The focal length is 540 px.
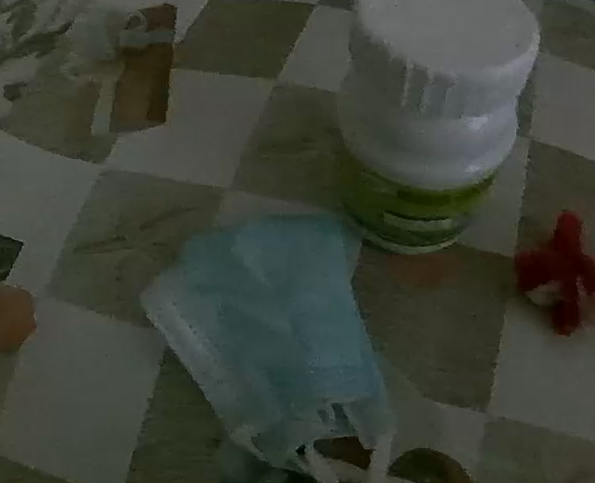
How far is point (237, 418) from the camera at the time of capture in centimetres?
17.9

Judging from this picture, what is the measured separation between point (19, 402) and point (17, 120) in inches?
5.31

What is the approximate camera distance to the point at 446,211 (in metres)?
0.175

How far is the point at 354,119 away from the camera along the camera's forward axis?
0.532 ft

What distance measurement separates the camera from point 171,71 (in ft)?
0.889

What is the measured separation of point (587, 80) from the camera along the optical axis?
258mm

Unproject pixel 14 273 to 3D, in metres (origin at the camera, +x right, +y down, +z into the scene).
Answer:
(-0.126, 0.007, 0.217)

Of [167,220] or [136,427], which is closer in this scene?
[136,427]

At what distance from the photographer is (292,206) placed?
9.00 inches

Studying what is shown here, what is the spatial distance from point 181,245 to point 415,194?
10.2 centimetres

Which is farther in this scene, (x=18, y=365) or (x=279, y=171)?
(x=279, y=171)

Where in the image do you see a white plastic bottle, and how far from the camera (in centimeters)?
[428,129], 14.5 centimeters

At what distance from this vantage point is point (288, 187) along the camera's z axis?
23.3 cm

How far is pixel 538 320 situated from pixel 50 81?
25.6 centimetres

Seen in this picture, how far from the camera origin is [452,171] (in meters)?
0.158

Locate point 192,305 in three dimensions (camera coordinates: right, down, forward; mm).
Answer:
(-37, 22, 188)

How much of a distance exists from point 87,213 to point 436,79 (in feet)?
0.545

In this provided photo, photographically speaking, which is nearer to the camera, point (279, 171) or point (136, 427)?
point (136, 427)

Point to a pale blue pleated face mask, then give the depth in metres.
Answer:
(272, 329), 0.181 metres

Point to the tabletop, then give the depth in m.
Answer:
(578, 393), 0.183 m
